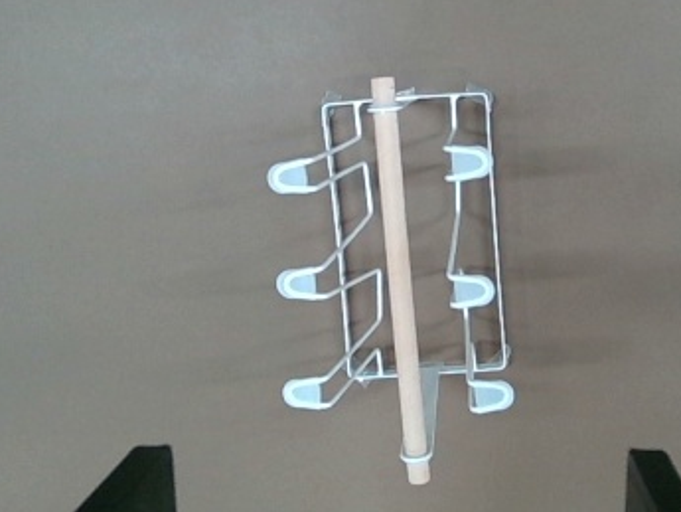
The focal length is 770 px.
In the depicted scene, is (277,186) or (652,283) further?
(652,283)

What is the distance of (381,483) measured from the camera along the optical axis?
0.68m

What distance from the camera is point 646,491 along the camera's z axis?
5.25 inches

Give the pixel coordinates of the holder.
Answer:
(429, 406)

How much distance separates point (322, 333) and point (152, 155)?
0.667 ft

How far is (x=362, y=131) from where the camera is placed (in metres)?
0.61

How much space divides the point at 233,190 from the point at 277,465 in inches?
9.60

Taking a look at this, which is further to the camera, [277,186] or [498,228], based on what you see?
[498,228]

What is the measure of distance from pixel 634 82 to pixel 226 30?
0.33 m

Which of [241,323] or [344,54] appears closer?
[344,54]

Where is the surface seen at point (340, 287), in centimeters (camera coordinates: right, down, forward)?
(0.2, 2.5, 64.1)

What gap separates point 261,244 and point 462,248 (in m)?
0.17

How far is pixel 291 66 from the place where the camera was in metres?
0.62

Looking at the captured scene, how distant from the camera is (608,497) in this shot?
0.65 meters

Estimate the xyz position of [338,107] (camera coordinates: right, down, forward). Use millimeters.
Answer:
(-1, -119, 614)

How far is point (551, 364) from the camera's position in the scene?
0.64 m

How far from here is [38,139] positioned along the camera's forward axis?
26.16 inches

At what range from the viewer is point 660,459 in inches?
6.10
